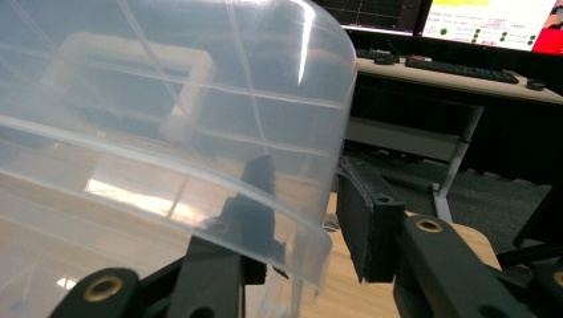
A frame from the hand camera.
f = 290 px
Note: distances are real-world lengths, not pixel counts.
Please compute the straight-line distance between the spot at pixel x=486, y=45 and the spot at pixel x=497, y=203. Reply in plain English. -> ~0.99 metres
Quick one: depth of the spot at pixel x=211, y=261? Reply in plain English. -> The camera is 0.06 metres from the spot at pixel x=211, y=261.
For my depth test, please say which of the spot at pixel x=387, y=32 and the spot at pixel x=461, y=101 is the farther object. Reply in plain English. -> The spot at pixel x=387, y=32, by depth.
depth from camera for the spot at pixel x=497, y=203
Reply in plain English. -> About 1.73 metres.
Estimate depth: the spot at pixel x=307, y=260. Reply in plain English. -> Roughly 0.08 metres.
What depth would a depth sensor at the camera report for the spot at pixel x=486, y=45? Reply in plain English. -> The camera is 1.27 metres from the spot at pixel x=486, y=45.
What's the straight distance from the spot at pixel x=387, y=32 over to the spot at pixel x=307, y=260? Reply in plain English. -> Looks like 1.56 metres.
